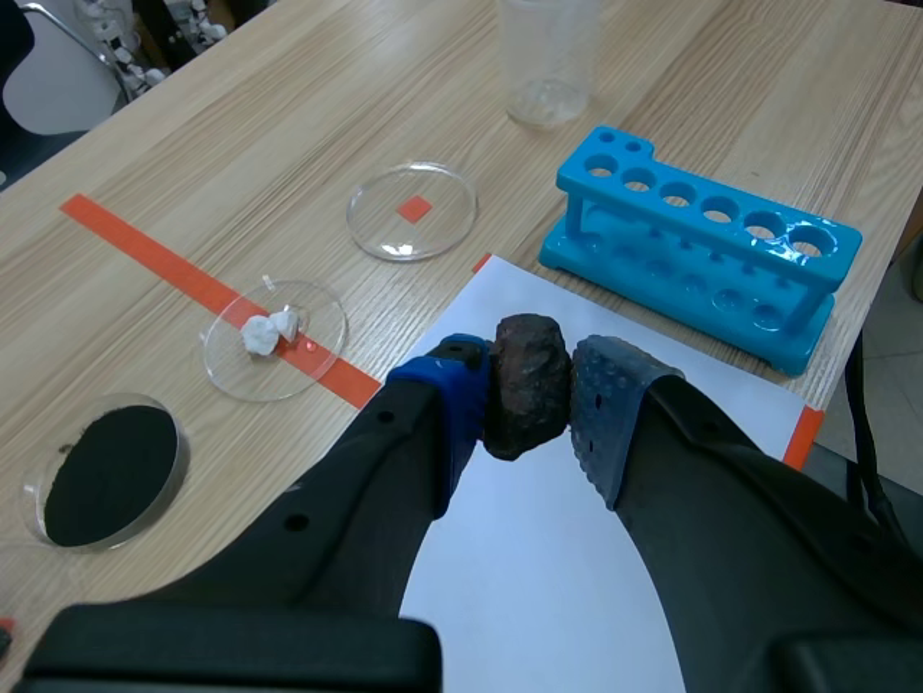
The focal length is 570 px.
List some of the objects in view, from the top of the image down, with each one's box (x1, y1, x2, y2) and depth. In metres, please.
clear plastic cup: [498, 0, 600, 126], 0.389 m
blue test tube rack: [539, 127, 861, 375], 0.330 m
clear petri dish: [346, 162, 477, 261], 0.403 m
white paper sheet: [402, 257, 803, 693], 0.266 m
clear petri dish: [203, 277, 348, 401], 0.341 m
white crumpled piece: [241, 315, 280, 357], 0.341 m
clear petri dish: [20, 393, 190, 550], 0.307 m
black powder: [43, 406, 177, 547], 0.315 m
clear petri dish: [0, 543, 85, 680], 0.287 m

